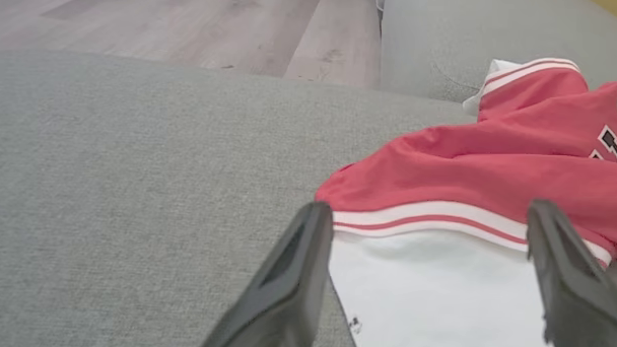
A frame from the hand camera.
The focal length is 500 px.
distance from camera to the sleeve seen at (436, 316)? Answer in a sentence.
I'd say 21.1 cm.
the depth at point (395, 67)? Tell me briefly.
85.8 cm from the camera.
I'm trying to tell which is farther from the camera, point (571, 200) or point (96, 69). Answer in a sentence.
It would be point (96, 69).
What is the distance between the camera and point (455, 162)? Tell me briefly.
25.1 cm, roughly.
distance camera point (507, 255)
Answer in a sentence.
The depth is 23.3 cm.
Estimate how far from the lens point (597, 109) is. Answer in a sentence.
It's about 25.1 cm away.
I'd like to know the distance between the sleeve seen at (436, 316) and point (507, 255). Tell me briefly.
Looks like 5.3 cm.
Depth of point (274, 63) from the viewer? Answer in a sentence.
I'd say 150.3 cm.
